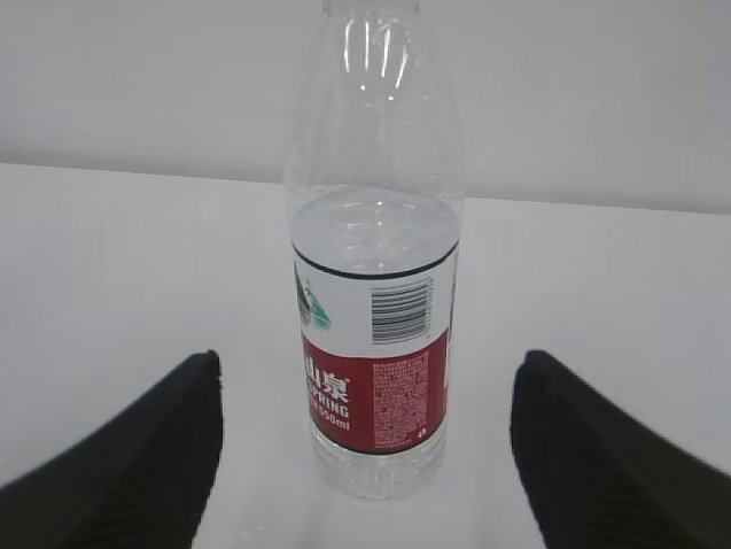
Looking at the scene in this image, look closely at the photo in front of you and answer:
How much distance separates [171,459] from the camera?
91 mm

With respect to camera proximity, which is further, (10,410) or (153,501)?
(10,410)

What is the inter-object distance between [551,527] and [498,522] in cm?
16.4

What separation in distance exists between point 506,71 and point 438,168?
0.10 metres

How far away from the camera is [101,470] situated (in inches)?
2.97

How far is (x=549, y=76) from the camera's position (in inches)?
17.29

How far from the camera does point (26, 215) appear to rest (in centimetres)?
48.9

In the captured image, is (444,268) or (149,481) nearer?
(149,481)

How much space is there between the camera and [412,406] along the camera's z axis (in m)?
0.22

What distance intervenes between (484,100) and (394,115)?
0.08 meters

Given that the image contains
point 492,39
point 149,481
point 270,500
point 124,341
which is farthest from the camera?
point 492,39

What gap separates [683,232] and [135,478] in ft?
1.49

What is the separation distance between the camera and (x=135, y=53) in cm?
49.3

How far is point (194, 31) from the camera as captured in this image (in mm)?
471

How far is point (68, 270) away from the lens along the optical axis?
41.7cm

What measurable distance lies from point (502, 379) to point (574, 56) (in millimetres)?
265

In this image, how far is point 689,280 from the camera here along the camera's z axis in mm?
384

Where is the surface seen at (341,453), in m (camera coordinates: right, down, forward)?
(-0.010, 0.075, 0.242)

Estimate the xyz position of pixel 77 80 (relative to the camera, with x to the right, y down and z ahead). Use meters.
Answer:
(-0.266, -0.179, 0.520)

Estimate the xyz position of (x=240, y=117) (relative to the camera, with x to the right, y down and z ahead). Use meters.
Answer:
(-0.114, -0.143, 0.511)

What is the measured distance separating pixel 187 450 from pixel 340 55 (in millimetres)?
418

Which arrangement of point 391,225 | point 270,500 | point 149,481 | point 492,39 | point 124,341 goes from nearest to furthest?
point 149,481 → point 391,225 → point 270,500 → point 124,341 → point 492,39

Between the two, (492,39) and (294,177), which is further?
(294,177)
